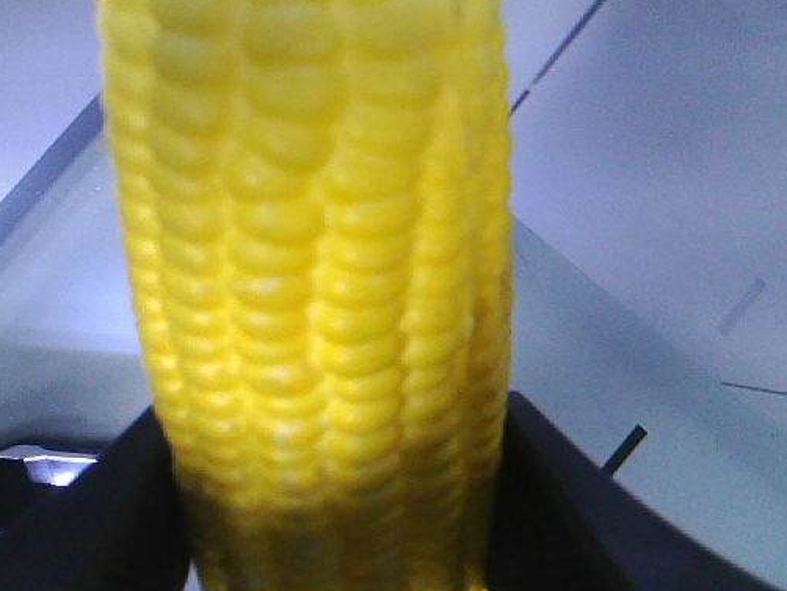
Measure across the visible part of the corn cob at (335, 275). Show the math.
True span ~ 4.4 cm
Edges: (132, 282), (508, 270)
Span in the image = sqrt((508 - 132)**2 + (282 - 270)**2) = 376 px
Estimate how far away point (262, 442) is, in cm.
8.5
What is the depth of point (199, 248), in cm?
7.8
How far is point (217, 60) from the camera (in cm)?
7.0
